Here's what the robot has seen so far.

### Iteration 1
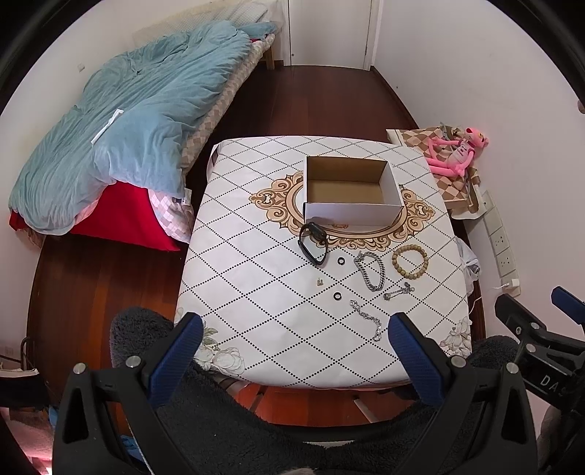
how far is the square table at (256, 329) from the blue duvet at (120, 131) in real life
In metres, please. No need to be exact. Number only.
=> 0.57
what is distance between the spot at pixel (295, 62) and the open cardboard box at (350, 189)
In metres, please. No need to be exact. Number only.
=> 2.31
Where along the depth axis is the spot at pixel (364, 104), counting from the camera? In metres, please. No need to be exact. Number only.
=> 1.43
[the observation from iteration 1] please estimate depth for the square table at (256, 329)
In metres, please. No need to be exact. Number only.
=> 0.35

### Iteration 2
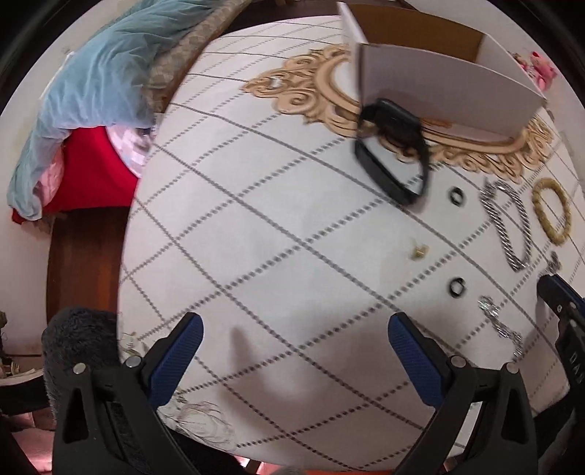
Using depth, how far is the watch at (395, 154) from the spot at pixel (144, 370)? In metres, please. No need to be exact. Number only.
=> 0.19
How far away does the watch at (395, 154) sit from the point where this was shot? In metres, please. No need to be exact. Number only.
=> 0.15

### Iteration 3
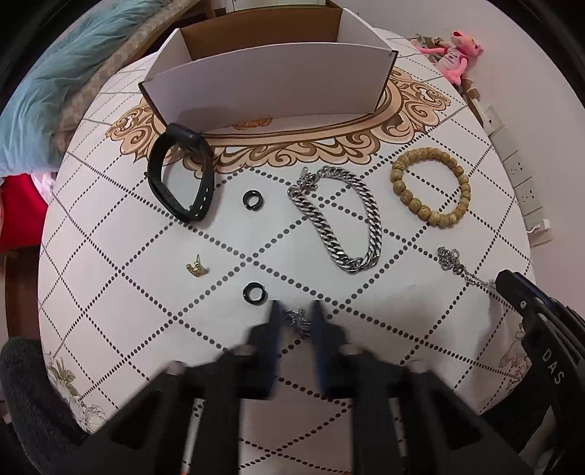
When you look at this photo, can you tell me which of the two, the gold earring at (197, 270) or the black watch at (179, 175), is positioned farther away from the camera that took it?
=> black watch
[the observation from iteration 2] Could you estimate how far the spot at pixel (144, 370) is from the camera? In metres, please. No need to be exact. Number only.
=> 0.06

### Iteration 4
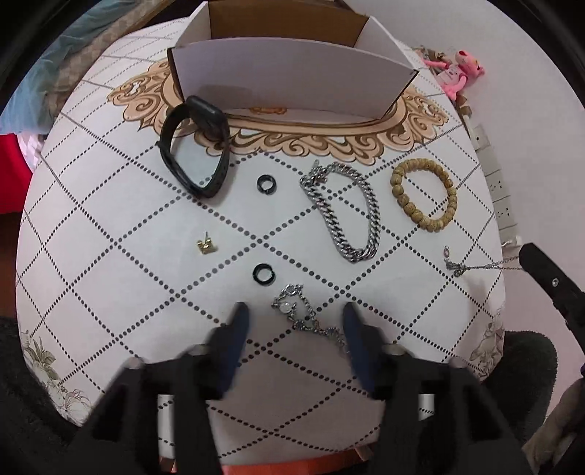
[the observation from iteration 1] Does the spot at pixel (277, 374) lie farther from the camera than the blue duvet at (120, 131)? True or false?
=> False
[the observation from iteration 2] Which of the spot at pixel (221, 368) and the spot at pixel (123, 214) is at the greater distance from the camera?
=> spot at pixel (123, 214)
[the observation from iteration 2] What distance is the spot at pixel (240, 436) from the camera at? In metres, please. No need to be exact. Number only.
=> 0.12
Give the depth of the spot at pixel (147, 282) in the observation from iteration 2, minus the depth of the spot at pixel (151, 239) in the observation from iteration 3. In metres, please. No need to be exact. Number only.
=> 0.02
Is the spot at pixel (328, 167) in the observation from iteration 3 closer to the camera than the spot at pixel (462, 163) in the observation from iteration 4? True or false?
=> True
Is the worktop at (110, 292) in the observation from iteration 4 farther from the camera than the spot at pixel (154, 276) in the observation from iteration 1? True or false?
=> False
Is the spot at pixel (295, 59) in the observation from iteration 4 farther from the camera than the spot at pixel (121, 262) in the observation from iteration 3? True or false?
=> False
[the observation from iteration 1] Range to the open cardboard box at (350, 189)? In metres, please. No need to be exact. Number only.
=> 0.47
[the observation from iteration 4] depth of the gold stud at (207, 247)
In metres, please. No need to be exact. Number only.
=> 0.13
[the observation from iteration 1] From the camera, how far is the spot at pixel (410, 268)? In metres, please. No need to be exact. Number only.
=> 0.39
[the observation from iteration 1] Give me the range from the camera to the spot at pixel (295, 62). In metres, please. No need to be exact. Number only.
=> 1.81
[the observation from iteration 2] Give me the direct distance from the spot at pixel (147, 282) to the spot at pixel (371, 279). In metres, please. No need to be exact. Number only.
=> 0.18
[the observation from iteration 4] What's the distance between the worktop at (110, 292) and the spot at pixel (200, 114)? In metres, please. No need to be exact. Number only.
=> 0.14
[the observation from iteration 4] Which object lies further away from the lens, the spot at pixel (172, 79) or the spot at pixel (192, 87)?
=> spot at pixel (172, 79)
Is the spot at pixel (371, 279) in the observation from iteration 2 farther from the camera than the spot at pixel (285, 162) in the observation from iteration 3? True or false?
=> False
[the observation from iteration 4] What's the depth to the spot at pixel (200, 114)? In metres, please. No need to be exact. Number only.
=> 0.12
